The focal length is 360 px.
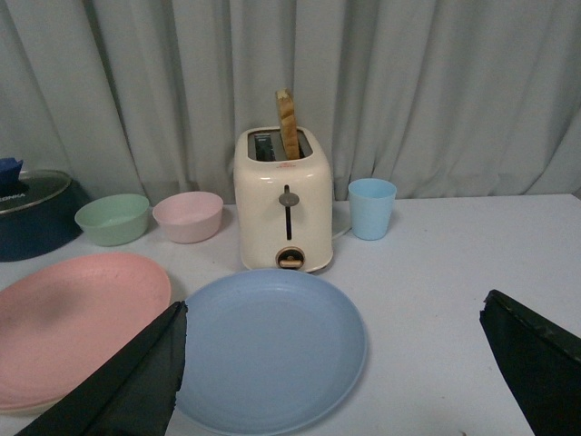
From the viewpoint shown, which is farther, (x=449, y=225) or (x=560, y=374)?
(x=449, y=225)

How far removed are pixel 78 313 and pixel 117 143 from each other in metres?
0.303

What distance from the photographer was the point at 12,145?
24.55 inches

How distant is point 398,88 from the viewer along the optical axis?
580 mm

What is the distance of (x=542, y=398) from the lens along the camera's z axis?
0.261 feet

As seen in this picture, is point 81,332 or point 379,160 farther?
point 379,160

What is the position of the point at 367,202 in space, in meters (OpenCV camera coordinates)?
(0.117, -0.031, 0.557)

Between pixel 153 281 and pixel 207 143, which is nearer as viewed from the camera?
pixel 153 281

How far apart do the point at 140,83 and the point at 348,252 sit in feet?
1.401

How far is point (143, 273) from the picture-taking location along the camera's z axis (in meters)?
0.500

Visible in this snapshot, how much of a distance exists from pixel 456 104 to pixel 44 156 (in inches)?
28.49

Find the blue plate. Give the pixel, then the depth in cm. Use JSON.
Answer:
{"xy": [268, 350], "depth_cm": 40.5}

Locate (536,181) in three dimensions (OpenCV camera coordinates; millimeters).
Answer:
(479, -81, 697)

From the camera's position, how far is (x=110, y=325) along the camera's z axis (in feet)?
1.448

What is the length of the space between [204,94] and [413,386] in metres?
0.500

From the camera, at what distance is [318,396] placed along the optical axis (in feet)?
1.158

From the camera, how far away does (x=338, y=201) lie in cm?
71.6

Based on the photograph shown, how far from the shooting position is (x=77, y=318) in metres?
0.453
